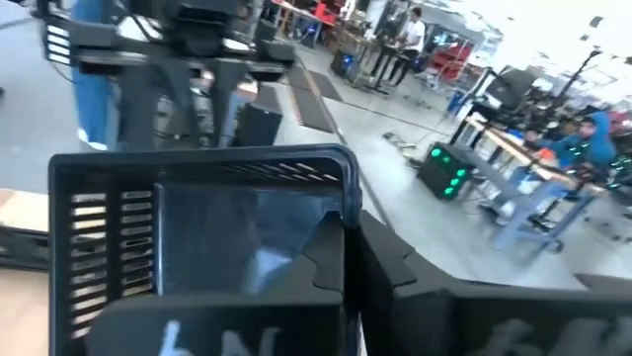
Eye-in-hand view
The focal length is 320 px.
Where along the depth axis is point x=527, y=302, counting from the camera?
~0.03 m.

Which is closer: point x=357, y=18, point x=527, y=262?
Point x=527, y=262.

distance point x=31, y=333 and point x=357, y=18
~5.45 m.

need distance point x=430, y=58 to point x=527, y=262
~3.27 m.

